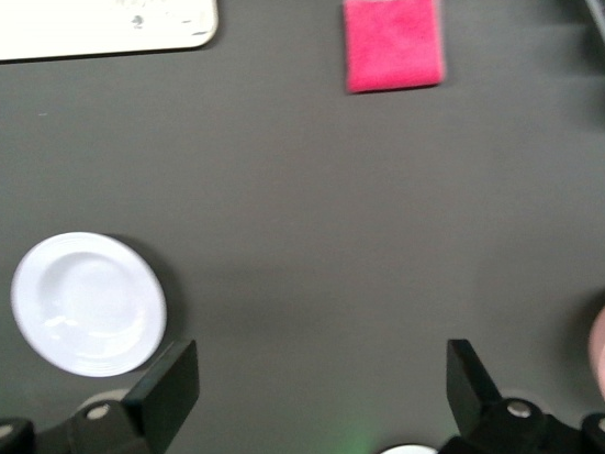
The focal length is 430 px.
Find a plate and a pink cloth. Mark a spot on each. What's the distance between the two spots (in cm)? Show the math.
Plate: pixel (87, 303), depth: about 63.3 cm
Pink cloth: pixel (393, 40), depth: about 51.7 cm
Offset in the image plane: about 56.7 cm
Depth offset = 63.3 - 51.7 = 11.6 cm
Total distance = sqrt(offset in the image plane^2 + depth offset^2) = sqrt(56.7^2 + 11.6^2) = 57.9 cm
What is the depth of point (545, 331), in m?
0.604
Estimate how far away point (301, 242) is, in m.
0.601
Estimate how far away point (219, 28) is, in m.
0.549
